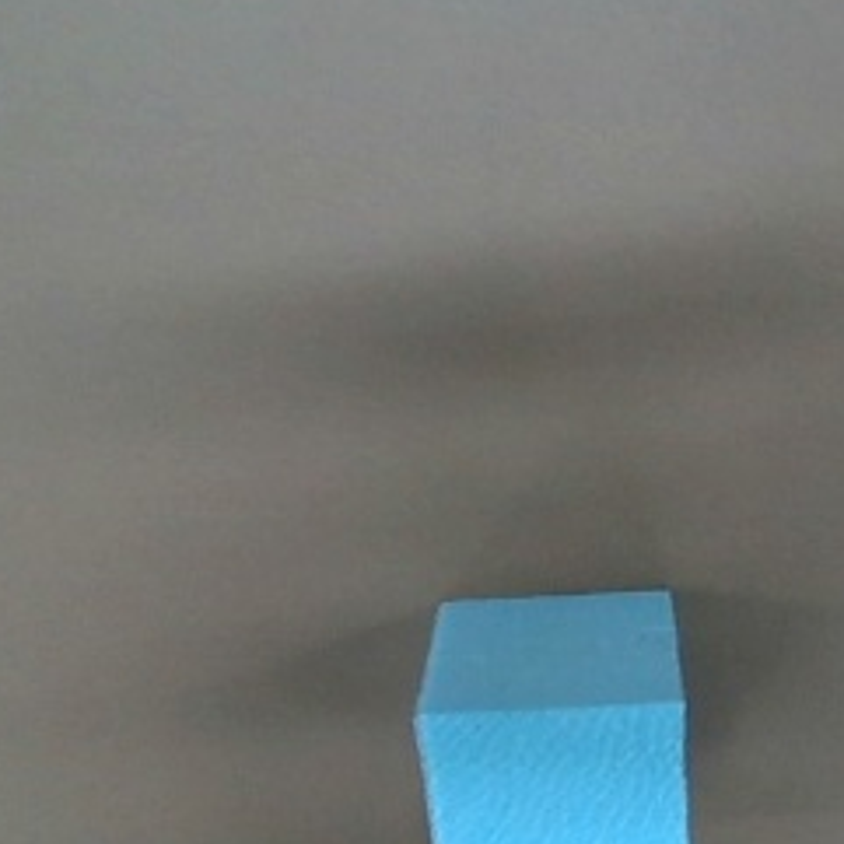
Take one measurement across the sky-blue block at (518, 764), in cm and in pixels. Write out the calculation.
Actual size ≈ 5.6 cm
Edge pixels: (426, 768), (685, 757)
Apparent size = √((685 - 426)² + (768 - 757)²) = 259 px
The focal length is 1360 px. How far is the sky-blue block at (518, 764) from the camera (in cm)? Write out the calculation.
Distance = focal length · actual size / apparent size = 1360 · 5.6 / 259 = 29.4 cm
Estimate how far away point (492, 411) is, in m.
0.332
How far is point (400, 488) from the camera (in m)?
0.340
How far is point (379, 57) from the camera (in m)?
0.301
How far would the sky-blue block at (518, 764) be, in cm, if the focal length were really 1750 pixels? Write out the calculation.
Distance = focal length · actual size / apparent size = 1750 · 5.6 / 259 = 37.8 cm
